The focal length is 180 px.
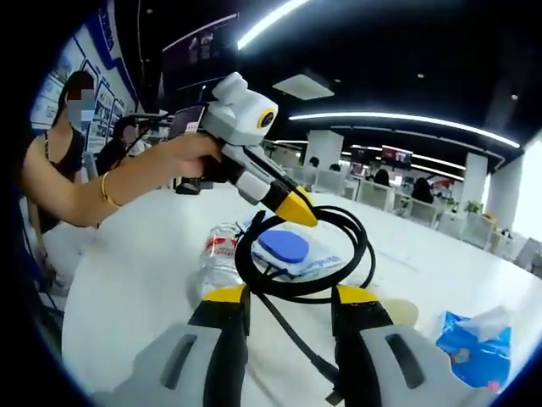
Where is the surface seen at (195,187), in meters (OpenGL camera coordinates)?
(-0.352, 0.074, -0.640)

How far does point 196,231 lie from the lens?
13.36 inches

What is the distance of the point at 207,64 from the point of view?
615 millimetres

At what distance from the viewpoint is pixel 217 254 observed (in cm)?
18.2

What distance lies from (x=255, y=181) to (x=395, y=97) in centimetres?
379.8

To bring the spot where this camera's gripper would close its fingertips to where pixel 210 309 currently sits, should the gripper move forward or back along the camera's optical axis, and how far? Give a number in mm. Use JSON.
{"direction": "back", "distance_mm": 52}

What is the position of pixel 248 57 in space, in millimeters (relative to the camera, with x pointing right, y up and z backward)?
(-648, 2657, -2323)

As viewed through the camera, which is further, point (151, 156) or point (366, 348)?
point (151, 156)

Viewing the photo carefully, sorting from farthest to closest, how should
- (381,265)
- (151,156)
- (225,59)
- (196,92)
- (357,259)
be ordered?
(196,92)
(225,59)
(381,265)
(151,156)
(357,259)

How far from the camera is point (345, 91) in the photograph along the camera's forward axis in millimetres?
3009

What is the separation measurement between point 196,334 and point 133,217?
16.70 inches

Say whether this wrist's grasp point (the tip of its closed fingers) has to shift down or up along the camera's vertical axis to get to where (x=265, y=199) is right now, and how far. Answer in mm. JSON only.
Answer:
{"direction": "up", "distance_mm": 63}

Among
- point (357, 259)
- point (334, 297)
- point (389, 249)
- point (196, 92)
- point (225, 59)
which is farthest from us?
point (196, 92)

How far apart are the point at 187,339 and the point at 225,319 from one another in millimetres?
23

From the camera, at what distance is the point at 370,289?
0.785 feet

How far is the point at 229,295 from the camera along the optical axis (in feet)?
0.30

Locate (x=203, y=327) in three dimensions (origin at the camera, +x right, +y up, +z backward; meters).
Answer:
(-0.037, -0.054, -0.061)

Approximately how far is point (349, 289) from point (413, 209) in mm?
2654

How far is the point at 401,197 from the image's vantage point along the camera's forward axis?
225.3 centimetres

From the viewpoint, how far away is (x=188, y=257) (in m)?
0.25

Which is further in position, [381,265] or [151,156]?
[381,265]

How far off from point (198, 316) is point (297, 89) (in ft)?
12.96

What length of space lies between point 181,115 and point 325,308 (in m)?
1.04

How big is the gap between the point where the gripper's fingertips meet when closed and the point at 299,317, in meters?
0.09

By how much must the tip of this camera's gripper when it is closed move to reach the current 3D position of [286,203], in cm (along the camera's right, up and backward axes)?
(-1.0, 5.9, -5.1)

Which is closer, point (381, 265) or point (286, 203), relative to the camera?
point (286, 203)

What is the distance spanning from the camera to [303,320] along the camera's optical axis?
0.563 feet
